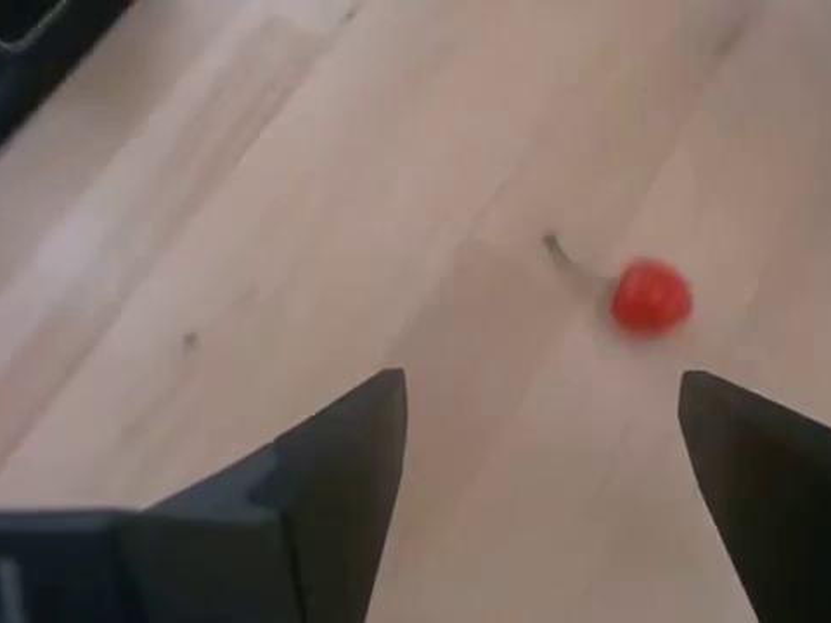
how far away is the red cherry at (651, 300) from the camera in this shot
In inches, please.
The red cherry at (651, 300) sits about 7.0in away.
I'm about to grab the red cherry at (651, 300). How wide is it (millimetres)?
Something like 24mm.
